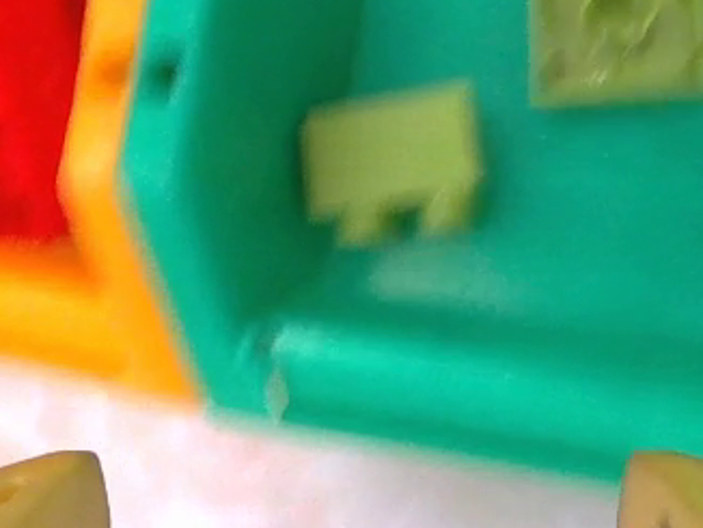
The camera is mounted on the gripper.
If I'm looking through this camera, how far away is the green bin located at 531,384 in inches? 5.5
Depth to point 160,300, please. Give it in inches. 5.5
Does point 331,37 or point 216,11 sit farther from the camera? point 331,37
What's the camera depth reading for point 688,248 in inches? 6.8
